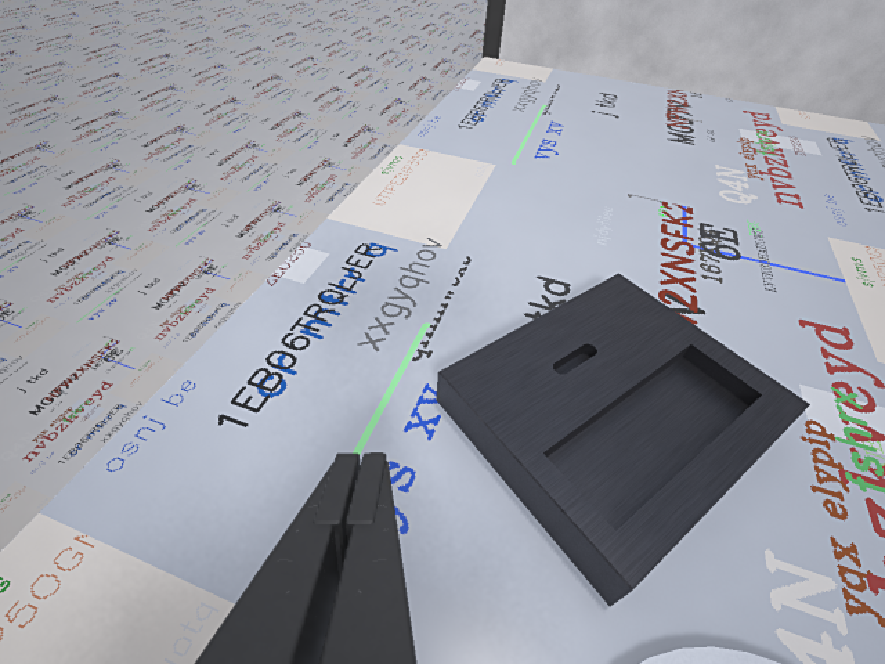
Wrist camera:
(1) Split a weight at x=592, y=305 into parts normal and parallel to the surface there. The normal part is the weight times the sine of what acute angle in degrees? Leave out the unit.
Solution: 90
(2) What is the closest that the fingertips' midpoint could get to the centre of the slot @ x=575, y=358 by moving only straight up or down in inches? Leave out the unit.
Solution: 3.6
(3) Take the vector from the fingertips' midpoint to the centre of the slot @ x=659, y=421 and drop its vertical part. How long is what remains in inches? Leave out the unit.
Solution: 3.9
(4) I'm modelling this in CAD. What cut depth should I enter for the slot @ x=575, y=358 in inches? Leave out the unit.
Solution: 0.2
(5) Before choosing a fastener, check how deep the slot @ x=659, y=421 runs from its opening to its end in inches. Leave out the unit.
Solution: 0.3
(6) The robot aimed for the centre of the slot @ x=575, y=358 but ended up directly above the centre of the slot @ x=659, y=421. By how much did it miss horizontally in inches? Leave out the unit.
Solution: 1.4
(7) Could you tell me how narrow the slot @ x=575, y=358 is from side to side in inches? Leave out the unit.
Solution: 0.2
